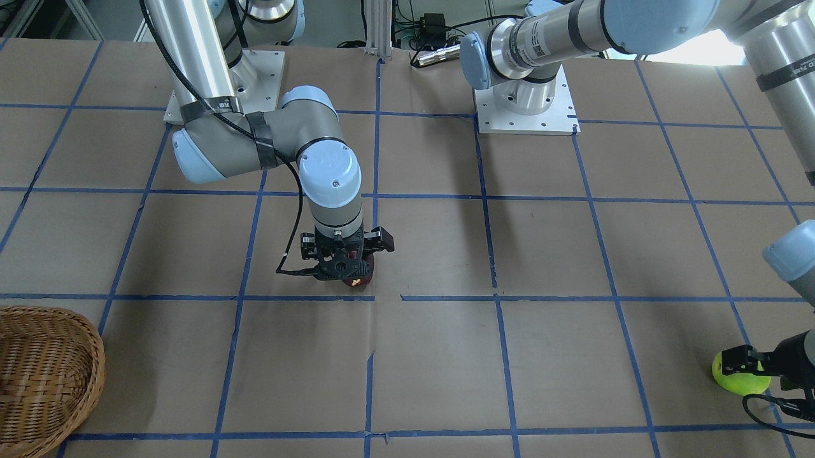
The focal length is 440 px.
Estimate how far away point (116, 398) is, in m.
0.741
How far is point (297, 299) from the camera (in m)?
0.845
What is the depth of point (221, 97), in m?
0.582
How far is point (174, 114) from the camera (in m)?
1.040
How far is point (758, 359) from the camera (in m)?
0.672
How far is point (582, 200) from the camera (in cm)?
99.0
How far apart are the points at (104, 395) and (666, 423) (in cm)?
95.4
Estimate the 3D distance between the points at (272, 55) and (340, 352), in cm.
80.3
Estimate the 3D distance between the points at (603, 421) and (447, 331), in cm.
30.4
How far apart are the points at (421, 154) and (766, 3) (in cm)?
64.3
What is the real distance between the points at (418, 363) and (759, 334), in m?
0.662
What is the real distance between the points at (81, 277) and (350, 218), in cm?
58.7
